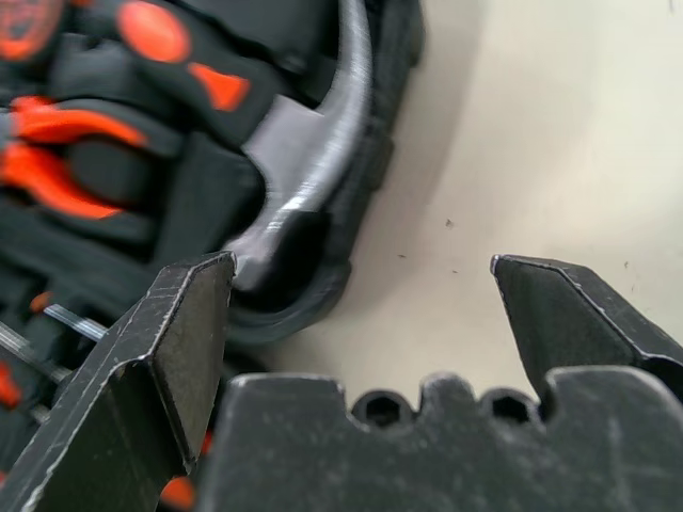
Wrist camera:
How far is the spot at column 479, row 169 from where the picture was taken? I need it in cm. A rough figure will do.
14 centimeters.
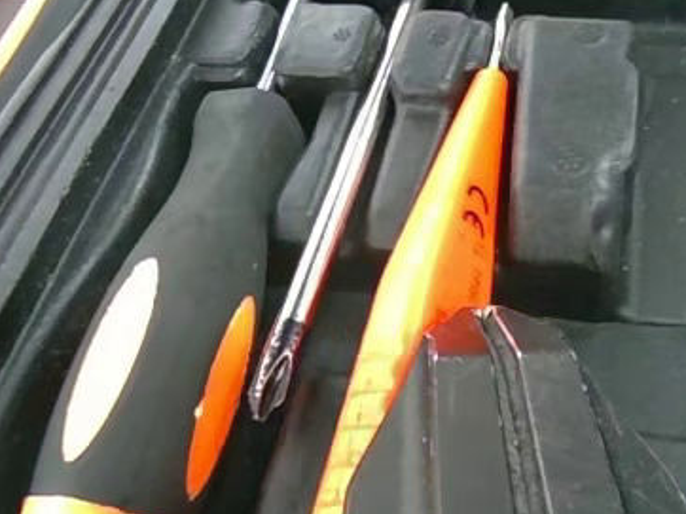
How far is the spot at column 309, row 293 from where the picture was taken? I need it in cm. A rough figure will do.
11 centimeters.
